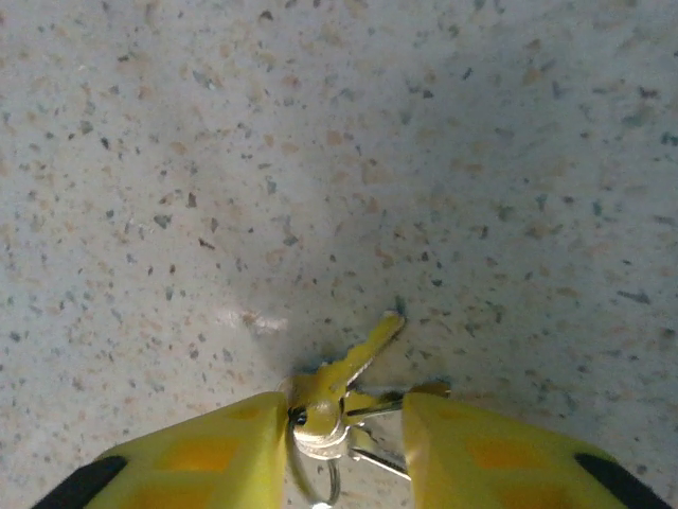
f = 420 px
How far from the camera would you say pixel [605, 369] is?
1: 0.043 meters
2: 0.078 meters
2
Camera-to-key at [355, 366] range?
1: 0.194 meters
2: 0.043 meters
3: 0.020 meters
4: 0.091 meters
4
In three-dimensional space, how far apart are pixel [224, 265] and the key at [355, 366]?
1: 0.037 meters
2: 0.018 meters
3: 0.004 meters
4: 0.008 meters
1
Need depth of pixel [631, 340] from the camera.
1: 0.375 meters
2: 0.129 meters
3: 0.075 meters
4: 0.220 meters
3
